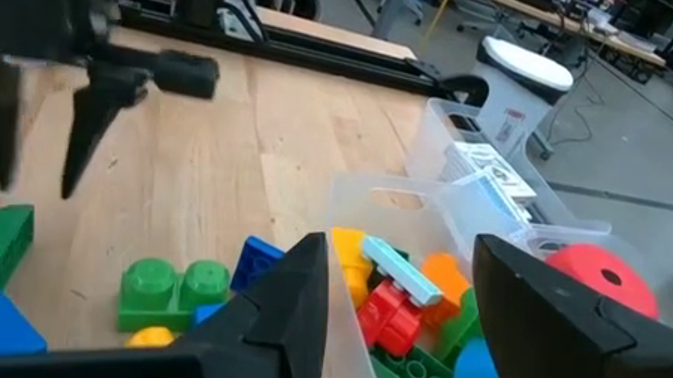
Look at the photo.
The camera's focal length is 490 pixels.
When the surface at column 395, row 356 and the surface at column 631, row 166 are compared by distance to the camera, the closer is the surface at column 395, row 356.
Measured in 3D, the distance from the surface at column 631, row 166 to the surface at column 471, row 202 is 3.524 m.
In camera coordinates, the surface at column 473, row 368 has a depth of 0.294 m.
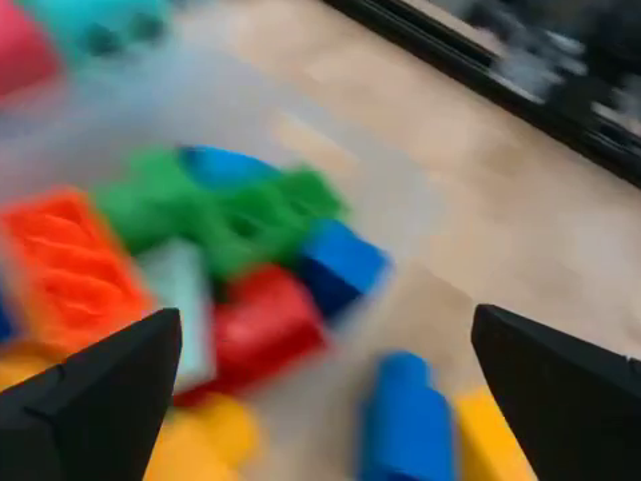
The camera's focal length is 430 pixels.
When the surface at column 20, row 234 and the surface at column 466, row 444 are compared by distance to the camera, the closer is the surface at column 20, row 234.
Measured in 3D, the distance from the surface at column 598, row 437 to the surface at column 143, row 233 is 0.159 m.
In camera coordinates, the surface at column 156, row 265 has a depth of 0.172 m.
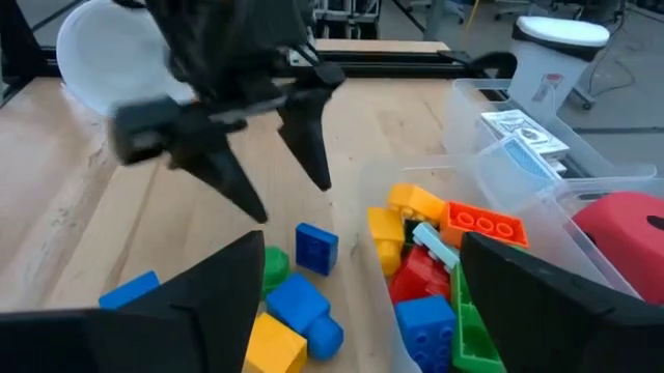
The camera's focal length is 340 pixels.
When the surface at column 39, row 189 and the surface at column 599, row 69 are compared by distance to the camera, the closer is the surface at column 39, row 189.
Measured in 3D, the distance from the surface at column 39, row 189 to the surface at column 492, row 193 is 0.465 m.
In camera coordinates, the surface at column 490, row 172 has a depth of 0.352 m.
